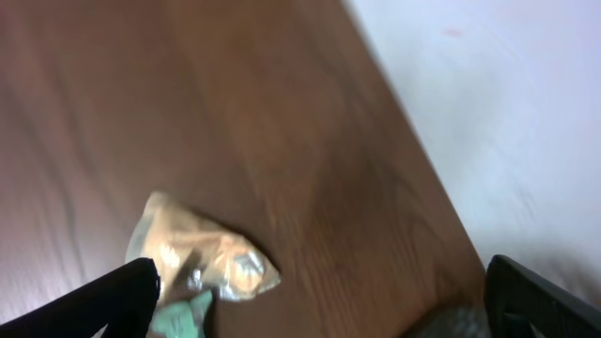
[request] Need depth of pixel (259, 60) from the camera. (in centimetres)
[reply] 54.8 cm
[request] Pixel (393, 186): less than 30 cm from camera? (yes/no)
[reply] no
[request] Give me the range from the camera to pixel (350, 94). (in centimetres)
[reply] 59.8 cm
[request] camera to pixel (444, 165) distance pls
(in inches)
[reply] 23.5 in
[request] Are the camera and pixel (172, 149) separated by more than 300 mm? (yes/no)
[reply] yes
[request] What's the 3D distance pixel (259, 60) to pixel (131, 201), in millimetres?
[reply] 315 mm
